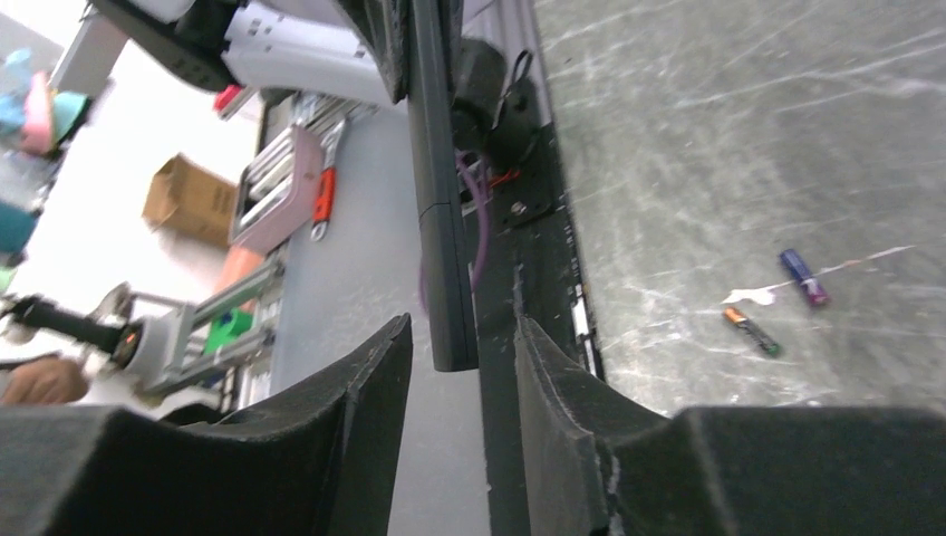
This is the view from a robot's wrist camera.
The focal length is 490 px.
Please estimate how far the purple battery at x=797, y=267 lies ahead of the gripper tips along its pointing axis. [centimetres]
13.1 cm
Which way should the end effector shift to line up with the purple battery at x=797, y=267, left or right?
Right
